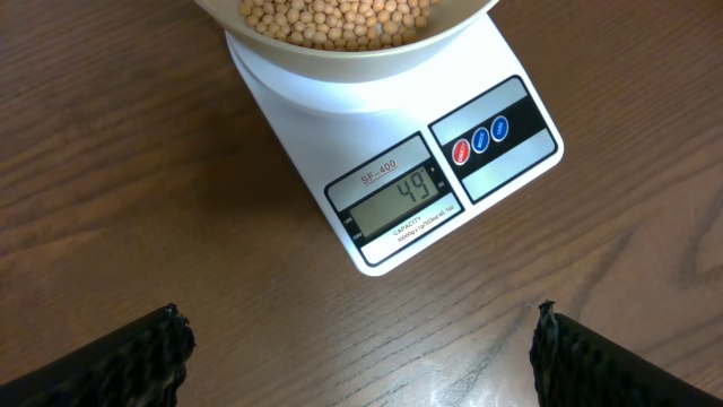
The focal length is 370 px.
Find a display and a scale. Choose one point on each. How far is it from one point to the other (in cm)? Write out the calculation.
Display: pixel (408, 192), depth: about 21.6 cm
Scale: pixel (415, 145), depth: about 21.7 cm
Offset in the image plane: about 2.8 cm
Depth offset = 21.7 - 21.6 = 0.1 cm
Total distance = sqrt(offset in the image plane^2 + depth offset^2) = sqrt(2.8^2 + 0.1^2) = 2.8 cm
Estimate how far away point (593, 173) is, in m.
0.243
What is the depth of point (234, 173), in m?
0.231
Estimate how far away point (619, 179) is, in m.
0.244
